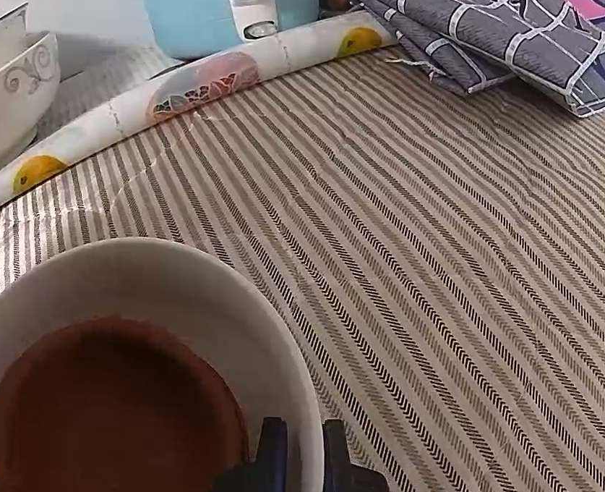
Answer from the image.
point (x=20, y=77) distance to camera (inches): 9.2
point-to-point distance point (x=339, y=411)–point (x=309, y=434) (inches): 2.7
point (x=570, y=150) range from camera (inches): 9.5
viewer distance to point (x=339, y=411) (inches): 6.0
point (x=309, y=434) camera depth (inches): 3.5
